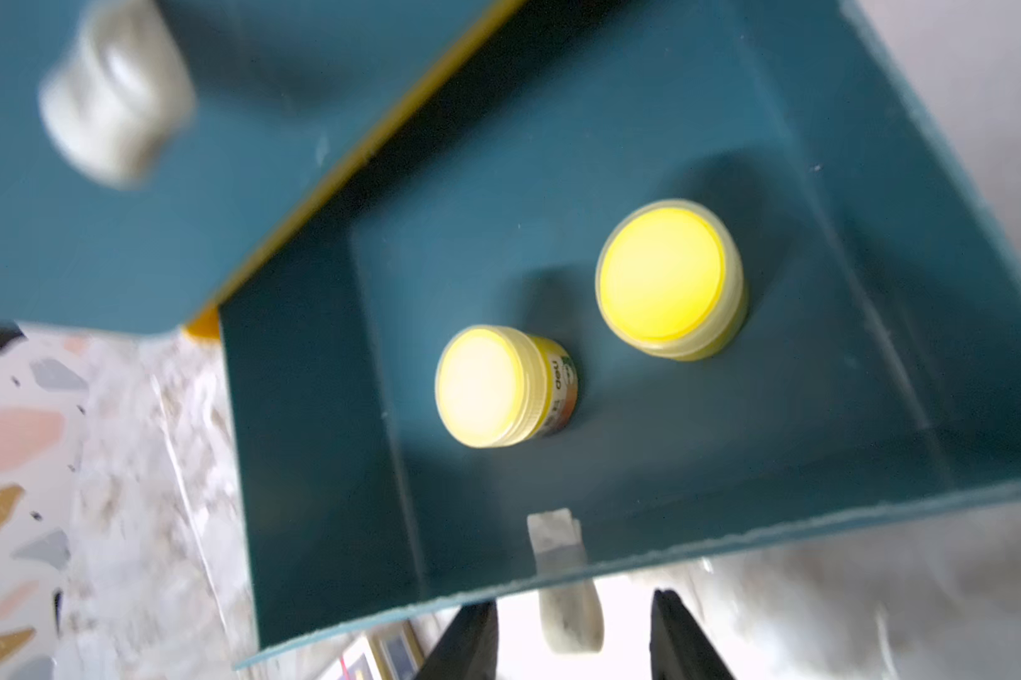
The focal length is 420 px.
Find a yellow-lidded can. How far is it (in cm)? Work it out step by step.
Pixel: (668, 273)
Opposite edges: (596, 295), (742, 269)
Size in the image = sqrt((742 - 596)**2 + (295 - 269)**2) = 148 px
True size ~ 3.4 cm
Depth = focal length * true size / size in the image = 420 * 3.4 / 148 = 9.6 cm
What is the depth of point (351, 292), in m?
0.185
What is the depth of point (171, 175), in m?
0.082
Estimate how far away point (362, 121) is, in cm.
8.7
